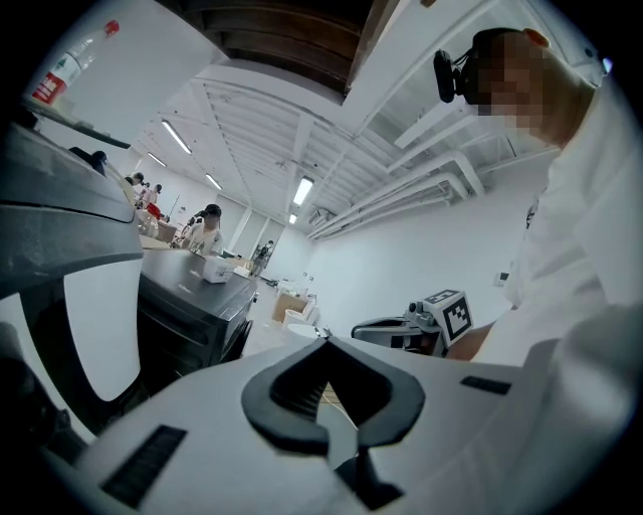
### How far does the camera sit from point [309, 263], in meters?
4.831 m

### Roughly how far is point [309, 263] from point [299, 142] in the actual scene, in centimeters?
359.2 cm

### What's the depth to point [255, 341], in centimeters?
193.2 cm

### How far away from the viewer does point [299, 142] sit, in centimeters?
161.0 cm

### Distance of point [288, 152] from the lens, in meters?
2.107 m

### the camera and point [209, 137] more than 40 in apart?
yes

